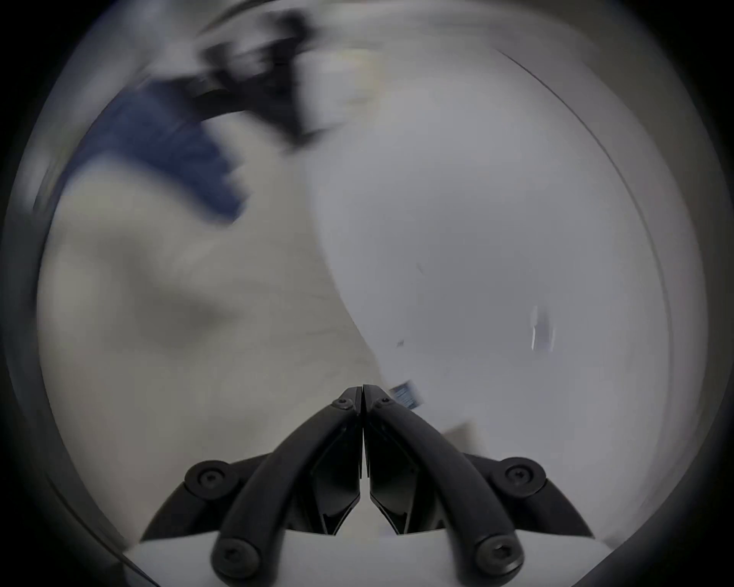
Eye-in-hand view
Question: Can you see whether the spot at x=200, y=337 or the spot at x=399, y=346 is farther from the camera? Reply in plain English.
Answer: It would be the spot at x=399, y=346.

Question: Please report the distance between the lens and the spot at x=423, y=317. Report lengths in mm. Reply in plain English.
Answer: 1160 mm from the camera.

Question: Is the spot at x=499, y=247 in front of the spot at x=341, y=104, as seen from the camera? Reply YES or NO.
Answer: YES

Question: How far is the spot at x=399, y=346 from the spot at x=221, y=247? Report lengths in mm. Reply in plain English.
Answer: 992 mm

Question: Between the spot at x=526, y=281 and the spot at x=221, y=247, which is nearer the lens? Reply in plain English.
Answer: The nearer one is the spot at x=221, y=247.

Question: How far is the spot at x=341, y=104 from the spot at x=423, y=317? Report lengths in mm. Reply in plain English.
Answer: They're about 1798 mm apart.

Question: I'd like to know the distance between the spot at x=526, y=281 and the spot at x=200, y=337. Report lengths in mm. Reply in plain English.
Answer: They're about 1411 mm apart.

